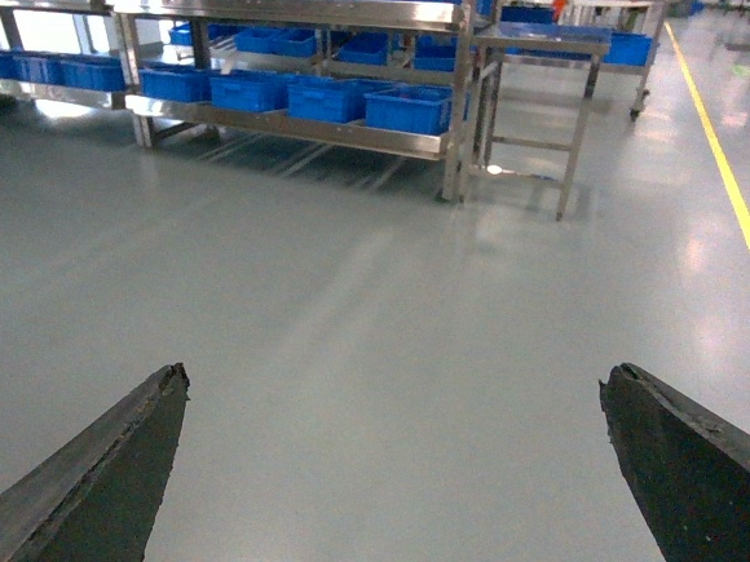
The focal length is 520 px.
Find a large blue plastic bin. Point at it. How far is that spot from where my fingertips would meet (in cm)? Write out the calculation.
Where the fingertips would meet: at (391, 380), depth ≈ 10.1 cm
Large blue plastic bin: at (404, 110), depth ≈ 235.4 cm
Ahead = object depth - fingertip depth = 235.4 - 10.1 = 225.3 cm
Right of the fingertips ≈ 25.7 cm
Down from the fingertips ≈ -71.6 cm
Straight-line distance = √(ahead² + right² + down²) = √(225.3² + 25.7² + (-71.6)²) = 237.8 cm
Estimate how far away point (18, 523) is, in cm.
6.2
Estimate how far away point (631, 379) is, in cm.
9.1
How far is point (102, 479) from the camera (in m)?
0.07
